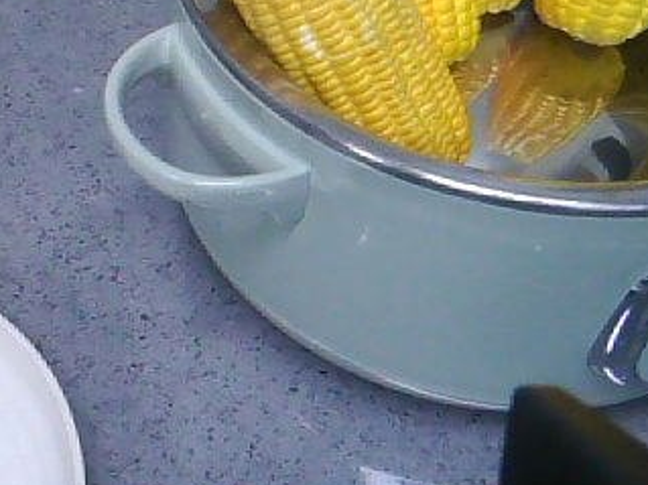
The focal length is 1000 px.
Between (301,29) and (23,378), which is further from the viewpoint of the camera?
(23,378)

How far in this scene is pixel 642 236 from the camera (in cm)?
27.6

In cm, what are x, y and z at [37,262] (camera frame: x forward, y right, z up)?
(40.2, -11.7, -0.9)

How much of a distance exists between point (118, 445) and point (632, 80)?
9.87 inches

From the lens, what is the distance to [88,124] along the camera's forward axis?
446 millimetres

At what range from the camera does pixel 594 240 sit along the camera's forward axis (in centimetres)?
27.6

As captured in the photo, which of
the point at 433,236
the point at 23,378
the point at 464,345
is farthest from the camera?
the point at 23,378

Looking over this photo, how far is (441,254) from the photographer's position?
0.946 ft

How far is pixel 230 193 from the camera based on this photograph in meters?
0.28

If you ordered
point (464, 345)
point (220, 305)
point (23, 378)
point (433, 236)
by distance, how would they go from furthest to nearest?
point (220, 305) > point (23, 378) > point (464, 345) > point (433, 236)

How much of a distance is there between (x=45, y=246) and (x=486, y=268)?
0.654ft

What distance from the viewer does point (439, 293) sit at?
11.84 inches

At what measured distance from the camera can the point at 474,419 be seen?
1.237 ft

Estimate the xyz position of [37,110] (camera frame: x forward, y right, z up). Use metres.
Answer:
(0.449, -0.131, 0.061)

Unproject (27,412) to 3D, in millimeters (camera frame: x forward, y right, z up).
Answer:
(346, -104, -60)

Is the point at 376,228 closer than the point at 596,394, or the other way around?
the point at 376,228

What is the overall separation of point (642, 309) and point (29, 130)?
27.3 centimetres

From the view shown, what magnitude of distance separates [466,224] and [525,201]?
1.7cm

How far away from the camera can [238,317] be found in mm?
395

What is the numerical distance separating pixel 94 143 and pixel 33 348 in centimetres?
12.3

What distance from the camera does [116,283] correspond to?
15.72 inches

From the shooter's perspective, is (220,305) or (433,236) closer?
(433,236)

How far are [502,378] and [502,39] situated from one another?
15.7cm
